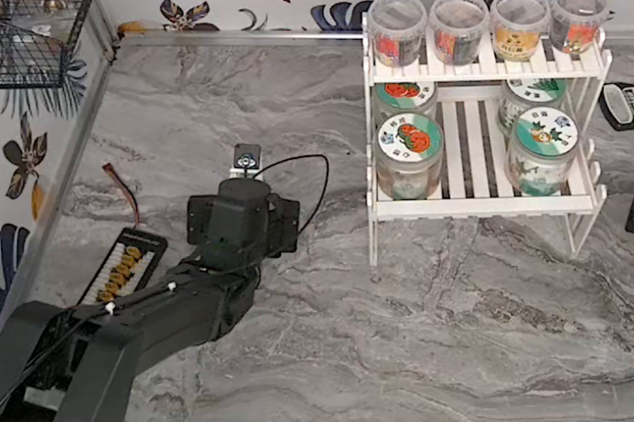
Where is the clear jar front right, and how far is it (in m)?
(521, 17), 0.794 m
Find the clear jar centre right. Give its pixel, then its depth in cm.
(580, 11), 79.8 cm
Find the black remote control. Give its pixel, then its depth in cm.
(622, 105), 114.5 cm
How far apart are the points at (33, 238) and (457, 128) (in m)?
0.665
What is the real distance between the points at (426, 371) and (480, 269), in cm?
16.4
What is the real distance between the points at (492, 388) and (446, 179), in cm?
26.8
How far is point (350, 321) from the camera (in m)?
0.911
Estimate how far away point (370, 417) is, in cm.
83.7
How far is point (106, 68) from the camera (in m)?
1.252
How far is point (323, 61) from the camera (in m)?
1.216
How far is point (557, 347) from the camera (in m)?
0.893
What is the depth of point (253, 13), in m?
1.255
